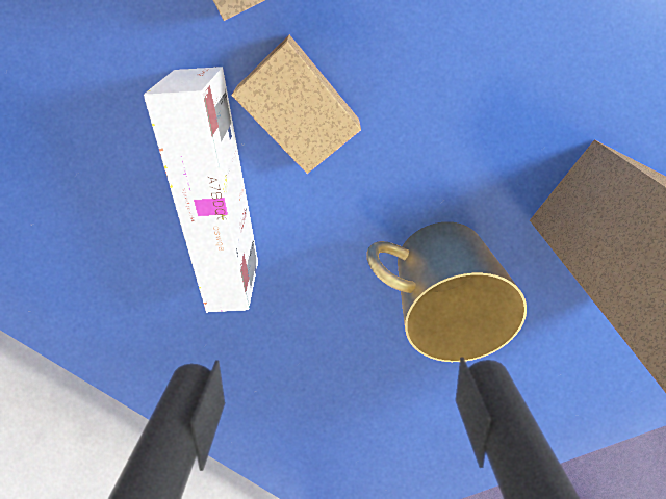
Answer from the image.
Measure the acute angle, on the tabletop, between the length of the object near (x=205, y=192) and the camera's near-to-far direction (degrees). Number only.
1
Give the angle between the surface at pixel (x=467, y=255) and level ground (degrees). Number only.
85
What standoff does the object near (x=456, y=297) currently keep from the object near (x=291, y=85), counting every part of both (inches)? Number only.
3.2
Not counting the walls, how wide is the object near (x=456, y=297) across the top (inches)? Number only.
3.7
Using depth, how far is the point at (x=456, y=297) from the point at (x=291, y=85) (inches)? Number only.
10.1
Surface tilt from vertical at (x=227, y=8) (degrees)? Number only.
90
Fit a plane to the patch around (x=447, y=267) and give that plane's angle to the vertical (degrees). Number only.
4
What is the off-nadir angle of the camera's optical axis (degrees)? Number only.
34
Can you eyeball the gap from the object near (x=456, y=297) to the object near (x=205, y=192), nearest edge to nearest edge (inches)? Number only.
4.0
